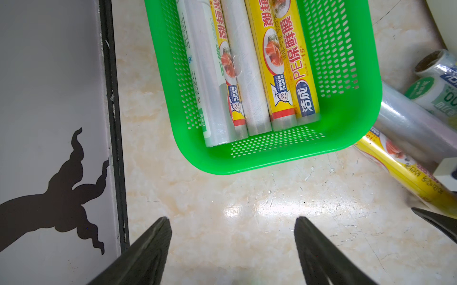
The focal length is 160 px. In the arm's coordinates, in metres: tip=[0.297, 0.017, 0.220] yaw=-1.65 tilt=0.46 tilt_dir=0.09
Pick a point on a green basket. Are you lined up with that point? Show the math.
Green basket: pixel (335, 21)
Spot straight below the gripper: (239, 163)
Offset right in the image ≈ 0.136 m
Offset up in the image ≈ 0.199 m
Image right, in the arm's axes = (cos(yaw), sin(yaw)) = (cos(-1.65), sin(-1.65)) = (-0.079, -0.997)
Image up, in the arm's axes = (-sin(yaw), cos(yaw)) = (0.997, -0.079)
Move = offset right × image right + offset up × image up = 0.136 × (-0.079, -0.997) + 0.199 × (0.997, -0.079) = (0.188, -0.151) m
Target = tip + move = (0.297, 0.017) + (0.188, -0.151) = (0.485, -0.134) m
Distance to move = √(0.188² + (-0.151)²) = 0.241 m
Lined up (within 0.02 m)? 0.241 ≥ 0.02, so no
